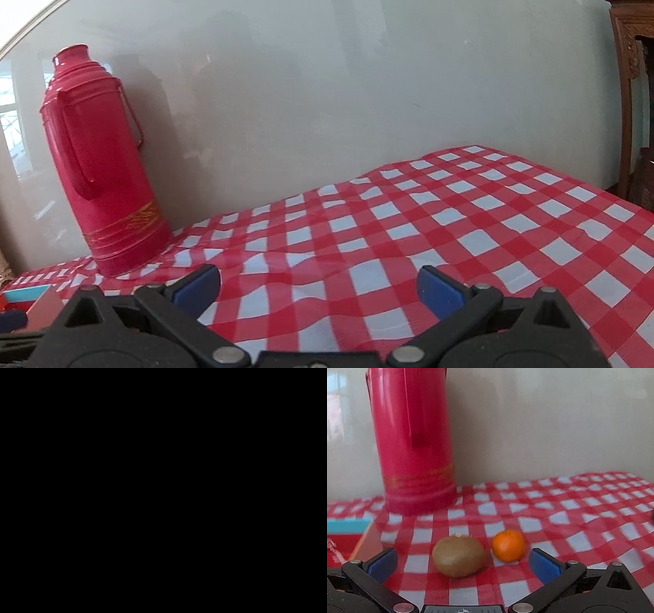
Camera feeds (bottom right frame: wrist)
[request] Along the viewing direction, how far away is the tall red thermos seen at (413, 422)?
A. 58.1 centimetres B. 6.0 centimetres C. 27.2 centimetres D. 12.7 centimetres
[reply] C
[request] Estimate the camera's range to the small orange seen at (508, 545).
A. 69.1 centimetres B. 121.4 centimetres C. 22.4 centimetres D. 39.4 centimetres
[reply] C
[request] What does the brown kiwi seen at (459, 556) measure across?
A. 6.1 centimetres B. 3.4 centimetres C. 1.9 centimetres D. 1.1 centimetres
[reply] A
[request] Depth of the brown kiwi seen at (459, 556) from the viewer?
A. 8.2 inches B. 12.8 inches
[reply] A
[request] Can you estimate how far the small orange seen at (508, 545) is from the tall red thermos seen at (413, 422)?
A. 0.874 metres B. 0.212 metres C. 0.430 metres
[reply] B
